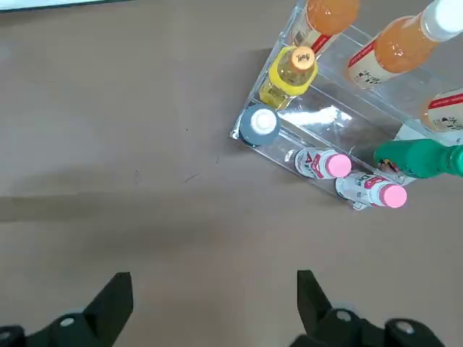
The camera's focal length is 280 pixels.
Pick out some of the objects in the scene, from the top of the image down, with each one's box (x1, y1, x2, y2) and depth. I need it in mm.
clear plastic tray: [231, 0, 463, 184], 583 mm
yellow bottle: [259, 46, 318, 111], 351 mm
green bottle: [374, 139, 463, 179], 429 mm
white bottle pink cap: [326, 154, 352, 178], 458 mm
white bottle pink cap: [379, 184, 407, 208], 464 mm

